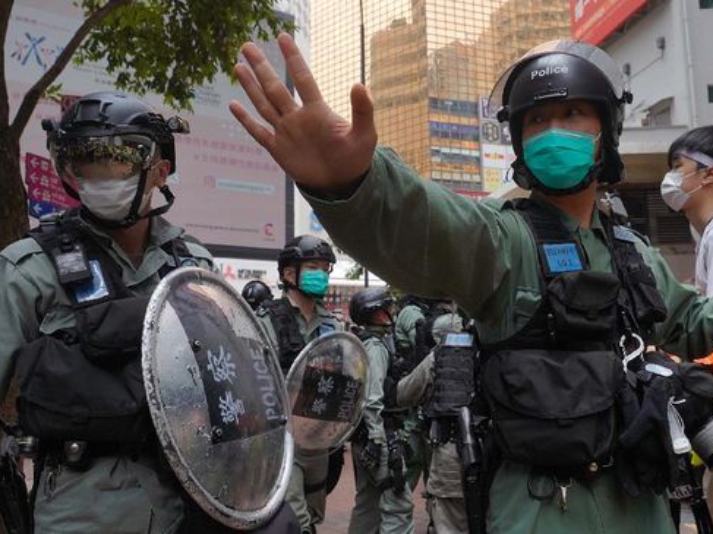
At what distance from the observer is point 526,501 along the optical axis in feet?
5.61

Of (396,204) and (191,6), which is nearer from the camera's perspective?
(396,204)

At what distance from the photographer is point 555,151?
75.0 inches

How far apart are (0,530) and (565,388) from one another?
13.7ft

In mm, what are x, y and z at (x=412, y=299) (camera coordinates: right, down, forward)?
(511, 295, 6841)

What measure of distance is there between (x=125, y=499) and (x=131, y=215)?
88 centimetres

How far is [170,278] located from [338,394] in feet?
7.54

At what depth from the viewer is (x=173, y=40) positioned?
6285 mm

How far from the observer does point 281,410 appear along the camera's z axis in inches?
92.0

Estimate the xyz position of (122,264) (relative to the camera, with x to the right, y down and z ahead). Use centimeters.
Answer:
(-74, -1, 244)

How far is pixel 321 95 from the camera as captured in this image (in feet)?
4.30

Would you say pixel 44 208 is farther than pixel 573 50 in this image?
Yes

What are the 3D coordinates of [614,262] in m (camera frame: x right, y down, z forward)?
(0.69, -0.01, 1.98)

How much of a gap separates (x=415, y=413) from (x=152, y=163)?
13.4 feet

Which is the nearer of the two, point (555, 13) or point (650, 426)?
point (650, 426)

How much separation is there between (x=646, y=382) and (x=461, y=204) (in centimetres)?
62

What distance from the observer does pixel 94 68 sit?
110 ft

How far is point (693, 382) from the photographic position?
5.90ft

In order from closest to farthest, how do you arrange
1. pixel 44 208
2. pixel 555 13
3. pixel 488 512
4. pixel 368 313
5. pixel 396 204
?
1. pixel 396 204
2. pixel 488 512
3. pixel 44 208
4. pixel 368 313
5. pixel 555 13

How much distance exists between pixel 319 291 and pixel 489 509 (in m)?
3.22

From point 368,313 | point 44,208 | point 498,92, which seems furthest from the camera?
point 368,313

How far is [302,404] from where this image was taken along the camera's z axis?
4013 millimetres

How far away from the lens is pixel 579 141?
6.29 ft
